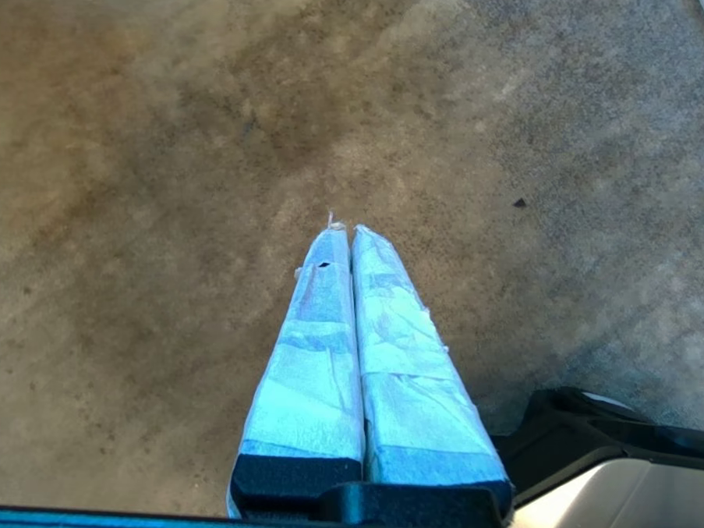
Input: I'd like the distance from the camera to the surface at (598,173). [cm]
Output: The depth is 60.0 centimeters.
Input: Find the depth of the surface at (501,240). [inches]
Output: 23.4 inches from the camera.
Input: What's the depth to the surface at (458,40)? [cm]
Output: Depth: 56.4 centimeters.
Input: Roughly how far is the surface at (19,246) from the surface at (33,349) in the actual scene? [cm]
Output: I get 11.9 centimeters.
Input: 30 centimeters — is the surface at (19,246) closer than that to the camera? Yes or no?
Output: No
